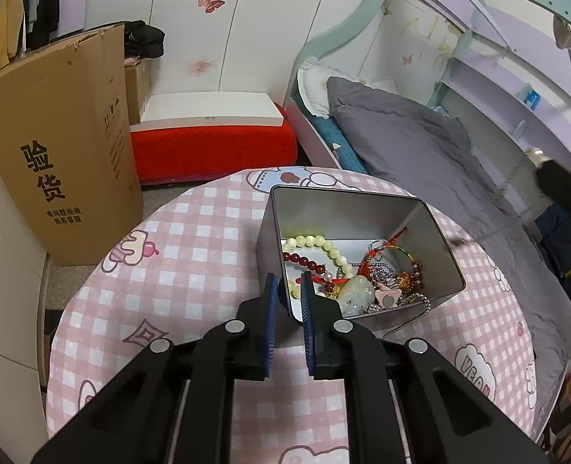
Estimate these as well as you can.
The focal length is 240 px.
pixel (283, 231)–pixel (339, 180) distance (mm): 121
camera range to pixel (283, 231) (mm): 202
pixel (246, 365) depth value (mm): 68
